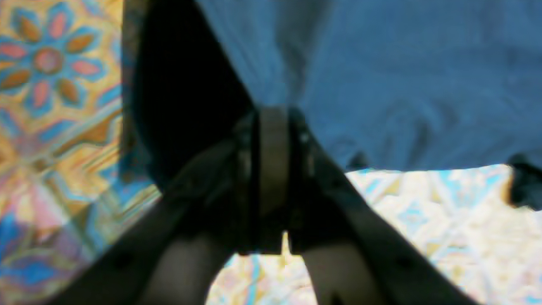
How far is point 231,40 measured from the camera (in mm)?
246

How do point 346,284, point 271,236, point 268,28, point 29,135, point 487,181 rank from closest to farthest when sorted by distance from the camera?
point 346,284 → point 271,236 → point 29,135 → point 268,28 → point 487,181

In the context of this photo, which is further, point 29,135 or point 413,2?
point 413,2

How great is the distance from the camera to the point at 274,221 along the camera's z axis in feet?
0.350

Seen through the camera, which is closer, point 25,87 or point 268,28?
point 25,87

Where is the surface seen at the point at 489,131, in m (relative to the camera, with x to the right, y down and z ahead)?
(0.206, -0.019, 0.323)

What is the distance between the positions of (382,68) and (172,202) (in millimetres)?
259

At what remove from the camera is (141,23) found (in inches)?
9.59

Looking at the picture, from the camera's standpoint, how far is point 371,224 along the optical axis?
73mm

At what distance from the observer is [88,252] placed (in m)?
0.222

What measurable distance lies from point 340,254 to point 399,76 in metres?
0.260

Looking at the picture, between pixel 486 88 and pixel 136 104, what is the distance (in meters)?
0.318

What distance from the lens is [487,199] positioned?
34.7 centimetres

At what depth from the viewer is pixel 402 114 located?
0.963 feet

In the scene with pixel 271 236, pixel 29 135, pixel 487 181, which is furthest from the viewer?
pixel 487 181

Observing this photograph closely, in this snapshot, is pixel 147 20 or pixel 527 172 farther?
pixel 527 172

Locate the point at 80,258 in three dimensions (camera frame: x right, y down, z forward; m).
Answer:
(-0.122, 0.068, 0.221)

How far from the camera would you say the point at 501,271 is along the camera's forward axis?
0.348 meters

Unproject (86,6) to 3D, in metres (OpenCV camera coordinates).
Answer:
(-0.126, -0.099, 0.233)

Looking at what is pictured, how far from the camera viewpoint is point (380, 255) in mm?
65

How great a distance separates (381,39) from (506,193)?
21.4 cm

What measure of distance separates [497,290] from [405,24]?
278 millimetres

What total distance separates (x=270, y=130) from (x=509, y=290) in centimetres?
37.8
